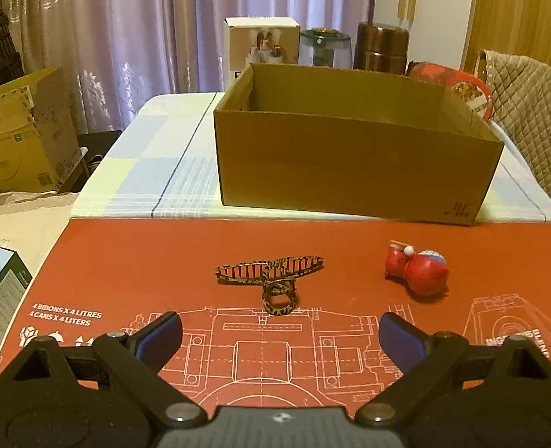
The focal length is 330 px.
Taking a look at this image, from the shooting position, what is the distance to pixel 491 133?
33.2cm

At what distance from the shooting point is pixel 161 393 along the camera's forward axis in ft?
0.213

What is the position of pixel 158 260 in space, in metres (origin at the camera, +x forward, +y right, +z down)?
(0.342, -0.126, 0.039)

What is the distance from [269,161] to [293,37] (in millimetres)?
331

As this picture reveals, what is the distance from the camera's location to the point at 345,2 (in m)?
1.242

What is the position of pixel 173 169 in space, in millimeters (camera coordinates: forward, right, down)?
(475, -151, -81)

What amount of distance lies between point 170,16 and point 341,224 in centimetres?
135.5

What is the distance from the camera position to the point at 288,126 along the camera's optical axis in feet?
1.088

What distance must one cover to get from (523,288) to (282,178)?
1.043 feet

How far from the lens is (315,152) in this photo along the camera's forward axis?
1.143 ft

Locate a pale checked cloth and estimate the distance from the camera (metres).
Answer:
(147, 165), 0.483 metres

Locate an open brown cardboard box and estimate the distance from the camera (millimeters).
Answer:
(353, 174), 362 millimeters

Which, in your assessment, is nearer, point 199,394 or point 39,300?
point 199,394

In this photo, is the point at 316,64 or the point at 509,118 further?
the point at 509,118

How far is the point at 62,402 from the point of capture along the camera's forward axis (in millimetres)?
53

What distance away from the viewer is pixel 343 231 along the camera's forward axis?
15.12 inches

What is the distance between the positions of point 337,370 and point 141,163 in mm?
416

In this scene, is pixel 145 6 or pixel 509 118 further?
pixel 145 6

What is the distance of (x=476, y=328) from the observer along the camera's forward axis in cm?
27.5
